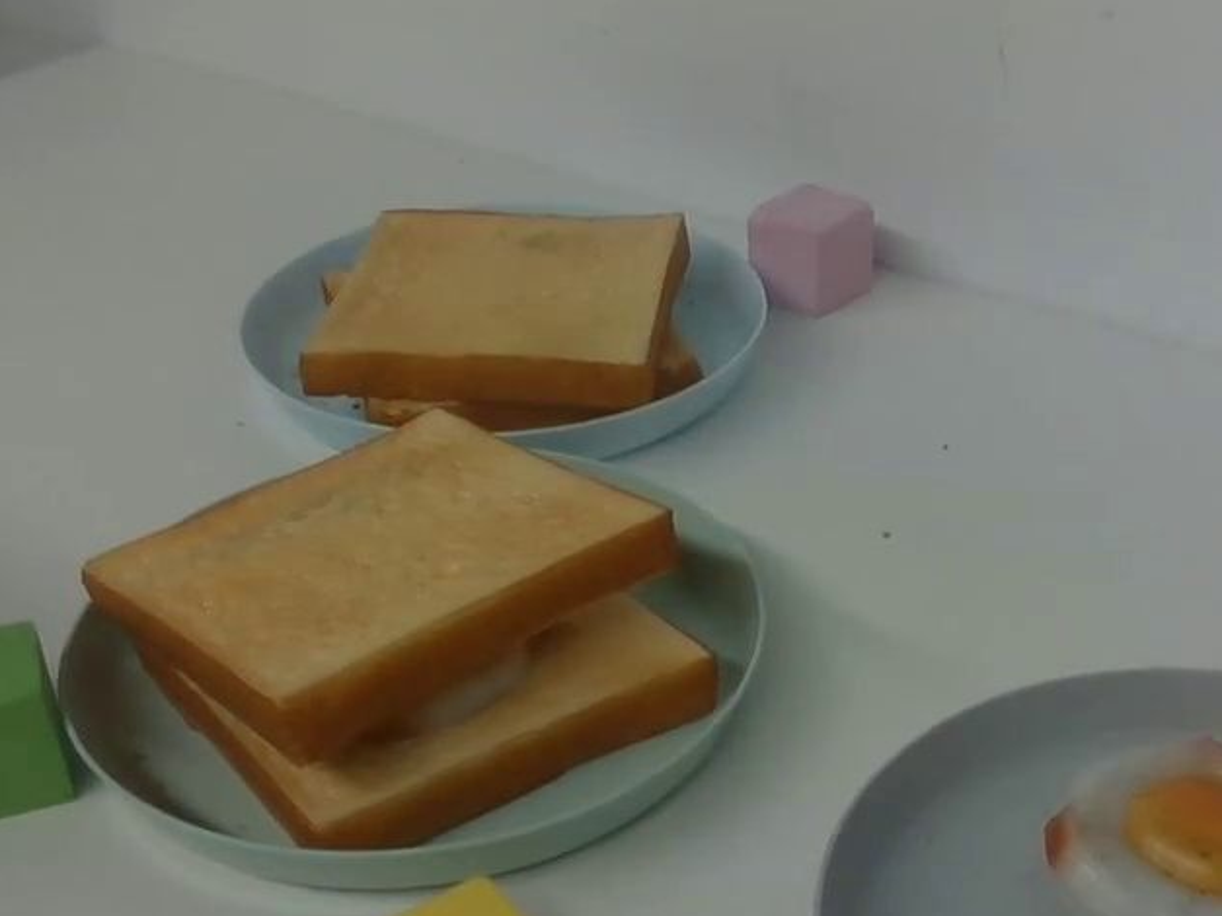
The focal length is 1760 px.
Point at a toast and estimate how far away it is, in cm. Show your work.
Pixel: (328, 595)
Edge pixels: (182, 669), (606, 484)
Apparent span = √((606 - 182)² + (669 - 484)²) = 463 px
Real span ≈ 12.0 cm
Depth = focal length × real span / apparent span = 1760 × 12.0 / 463 = 45.6 cm
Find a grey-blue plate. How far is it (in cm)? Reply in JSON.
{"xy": [154, 761], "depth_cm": 47.3}
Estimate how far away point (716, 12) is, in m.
0.70
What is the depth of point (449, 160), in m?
0.82
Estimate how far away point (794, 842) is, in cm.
45.2
